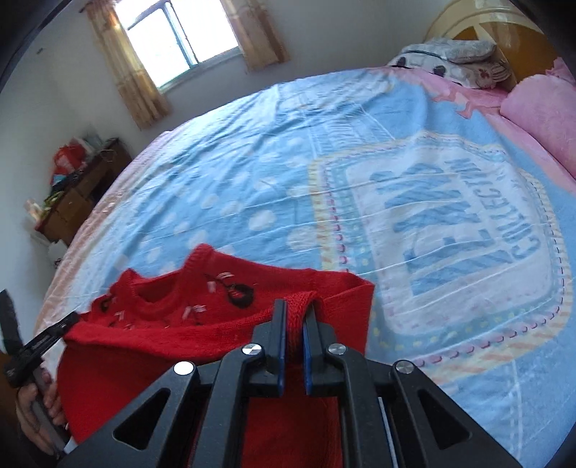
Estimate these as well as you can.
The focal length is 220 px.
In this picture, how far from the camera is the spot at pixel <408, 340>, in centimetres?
12.7
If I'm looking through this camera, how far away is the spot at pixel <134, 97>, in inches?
48.6
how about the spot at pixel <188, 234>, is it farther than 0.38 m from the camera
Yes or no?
No.
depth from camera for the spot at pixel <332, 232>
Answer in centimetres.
20.0
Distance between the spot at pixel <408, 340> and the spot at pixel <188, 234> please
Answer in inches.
10.5
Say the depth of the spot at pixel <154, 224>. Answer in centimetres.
32.3
